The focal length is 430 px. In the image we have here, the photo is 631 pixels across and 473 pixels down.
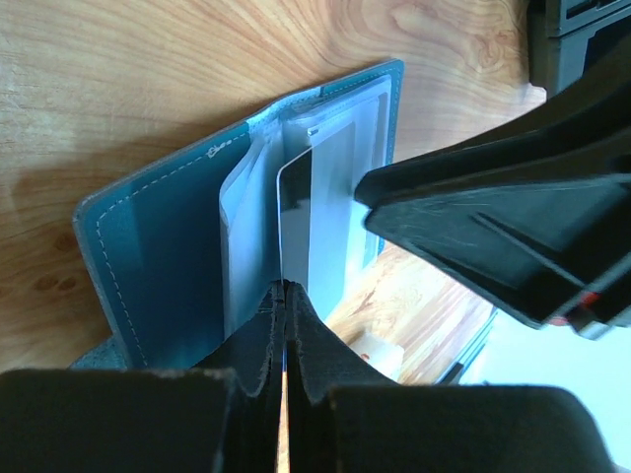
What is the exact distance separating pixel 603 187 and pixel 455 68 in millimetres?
140

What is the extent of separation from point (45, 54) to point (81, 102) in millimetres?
12

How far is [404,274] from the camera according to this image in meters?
0.309

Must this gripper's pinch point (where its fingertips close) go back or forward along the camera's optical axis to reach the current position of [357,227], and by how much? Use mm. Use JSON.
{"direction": "forward", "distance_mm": 41}

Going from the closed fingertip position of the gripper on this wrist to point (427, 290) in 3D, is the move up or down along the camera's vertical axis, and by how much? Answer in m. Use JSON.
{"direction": "down", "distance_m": 0.027}

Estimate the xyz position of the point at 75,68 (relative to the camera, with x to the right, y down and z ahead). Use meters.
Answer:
(-0.052, -0.036, 0.088)

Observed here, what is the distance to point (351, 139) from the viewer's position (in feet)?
0.532

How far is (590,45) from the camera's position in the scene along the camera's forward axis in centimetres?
34.8

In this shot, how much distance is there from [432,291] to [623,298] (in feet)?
0.739

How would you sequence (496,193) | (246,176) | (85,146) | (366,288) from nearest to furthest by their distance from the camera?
1. (85,146)
2. (246,176)
3. (496,193)
4. (366,288)

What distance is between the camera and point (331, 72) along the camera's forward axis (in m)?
0.163

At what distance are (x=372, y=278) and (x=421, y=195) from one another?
0.120 metres

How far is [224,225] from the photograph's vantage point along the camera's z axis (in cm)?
11.5

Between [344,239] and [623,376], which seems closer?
[344,239]

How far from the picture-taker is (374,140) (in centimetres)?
18.0

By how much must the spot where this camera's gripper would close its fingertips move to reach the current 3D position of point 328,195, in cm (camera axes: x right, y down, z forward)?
(1.6, -3.4, 1.0)

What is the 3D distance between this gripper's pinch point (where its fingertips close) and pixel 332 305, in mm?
49

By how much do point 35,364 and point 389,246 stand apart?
205 millimetres

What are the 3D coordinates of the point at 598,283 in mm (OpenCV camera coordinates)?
(99, 16, 155)

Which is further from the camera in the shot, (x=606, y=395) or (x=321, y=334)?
(x=606, y=395)

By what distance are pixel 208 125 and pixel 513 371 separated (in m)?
0.821

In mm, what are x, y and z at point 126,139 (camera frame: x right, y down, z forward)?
(-47, -24, 103)

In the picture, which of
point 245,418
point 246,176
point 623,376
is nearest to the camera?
point 245,418

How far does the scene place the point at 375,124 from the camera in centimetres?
17.8

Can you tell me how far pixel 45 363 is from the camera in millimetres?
104

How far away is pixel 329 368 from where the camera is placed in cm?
7.8

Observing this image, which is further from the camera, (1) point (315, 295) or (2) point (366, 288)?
(2) point (366, 288)
